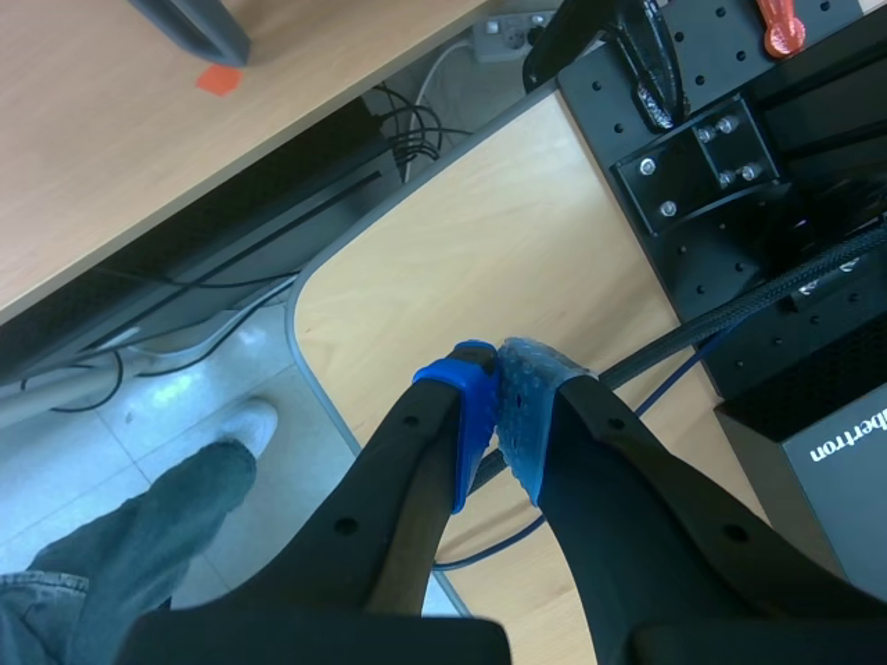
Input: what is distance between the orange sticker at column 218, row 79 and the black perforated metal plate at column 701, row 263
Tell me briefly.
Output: Approximately 345 mm.
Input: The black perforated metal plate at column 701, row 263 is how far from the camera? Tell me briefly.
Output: 366 mm from the camera.
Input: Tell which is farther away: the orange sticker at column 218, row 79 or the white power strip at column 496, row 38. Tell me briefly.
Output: The white power strip is farther.
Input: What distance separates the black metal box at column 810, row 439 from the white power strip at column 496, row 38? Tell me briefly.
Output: Around 999 mm, point to point.
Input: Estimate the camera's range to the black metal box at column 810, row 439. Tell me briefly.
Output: About 312 mm from the camera.
